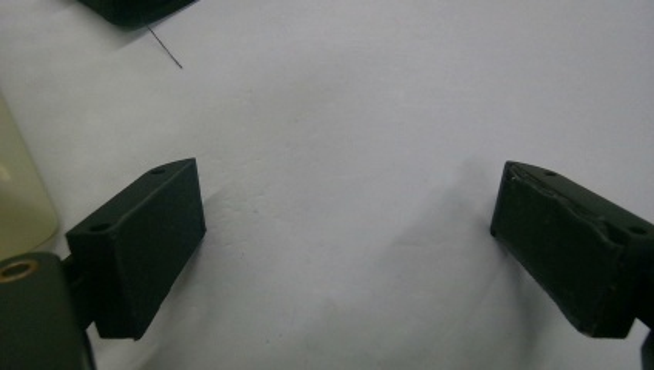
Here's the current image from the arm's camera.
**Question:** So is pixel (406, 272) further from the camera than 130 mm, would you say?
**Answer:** No.

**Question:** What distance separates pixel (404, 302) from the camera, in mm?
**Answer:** It's roughly 90 mm from the lens.

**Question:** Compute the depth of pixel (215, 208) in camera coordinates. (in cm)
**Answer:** That's 10.1 cm.

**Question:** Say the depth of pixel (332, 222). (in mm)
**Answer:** I'd estimate 100 mm.

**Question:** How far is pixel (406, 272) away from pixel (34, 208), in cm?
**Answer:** About 10.2 cm apart.

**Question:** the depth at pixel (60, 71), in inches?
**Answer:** Pixel (60, 71) sits about 4.8 in away.

